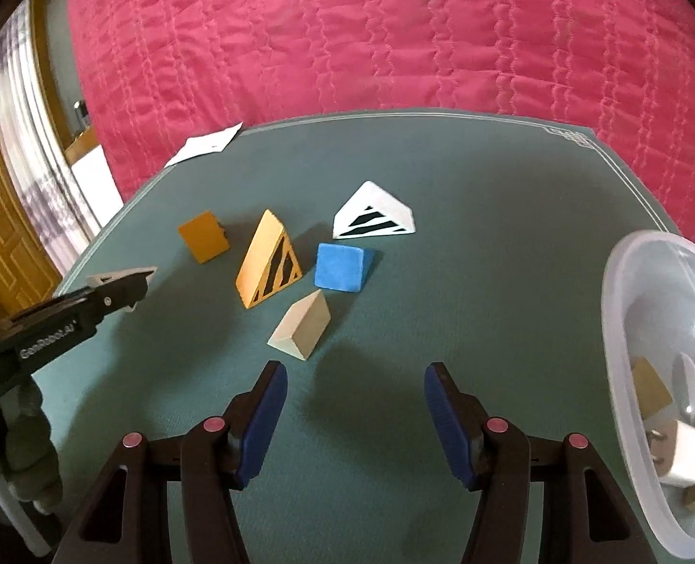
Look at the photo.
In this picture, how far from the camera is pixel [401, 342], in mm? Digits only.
150
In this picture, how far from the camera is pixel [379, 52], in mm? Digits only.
361
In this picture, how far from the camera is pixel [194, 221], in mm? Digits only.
198
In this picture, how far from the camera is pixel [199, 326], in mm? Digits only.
180
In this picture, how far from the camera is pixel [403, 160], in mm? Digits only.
287
